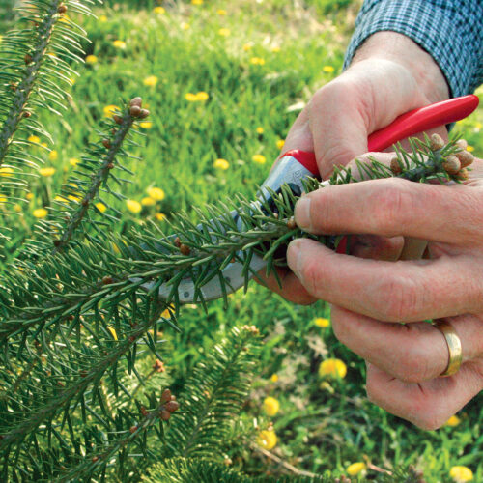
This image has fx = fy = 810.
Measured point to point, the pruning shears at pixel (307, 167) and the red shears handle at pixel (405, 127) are 6 centimetres apart.
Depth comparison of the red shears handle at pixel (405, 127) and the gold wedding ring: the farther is the red shears handle.
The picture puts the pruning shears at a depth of 41 centimetres.
